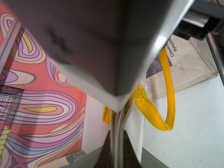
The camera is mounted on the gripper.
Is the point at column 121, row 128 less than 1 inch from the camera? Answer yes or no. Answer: no
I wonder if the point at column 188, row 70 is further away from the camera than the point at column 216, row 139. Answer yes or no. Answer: yes
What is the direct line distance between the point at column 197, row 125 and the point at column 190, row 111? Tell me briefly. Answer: ~1.8 inches
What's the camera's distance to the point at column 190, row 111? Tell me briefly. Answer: About 12.4 inches from the camera.
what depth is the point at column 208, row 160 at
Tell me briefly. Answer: Depth: 10.4 inches.
